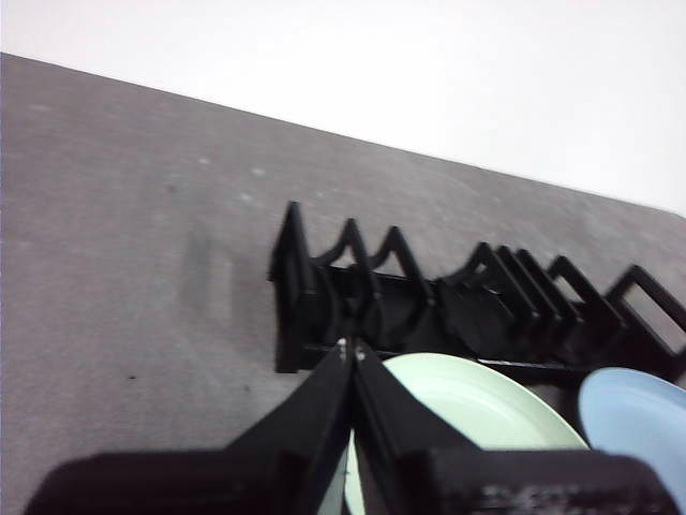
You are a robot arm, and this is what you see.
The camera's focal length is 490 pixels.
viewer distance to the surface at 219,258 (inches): 17
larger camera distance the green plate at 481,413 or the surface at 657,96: surface at 657,96
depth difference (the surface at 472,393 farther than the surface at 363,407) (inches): 11
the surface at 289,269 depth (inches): 15
